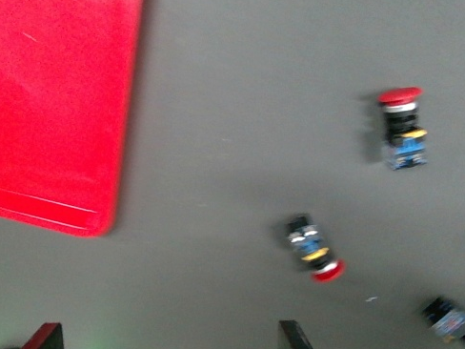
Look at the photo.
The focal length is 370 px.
Q: Rotate this image 180 degrees: would the round red-capped switch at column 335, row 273 then appear lower than the red-capped button at column 400, row 96?
A: No
Q: If you read the photo like a line of Hebrew text, does the red-capped button at column 400, row 96 come before or after the middle?
A: Before
Q: In a coordinate system for this image where y increases upward, would the red-capped button at column 400, row 96 get a lower y value than the round red-capped switch?
A: No
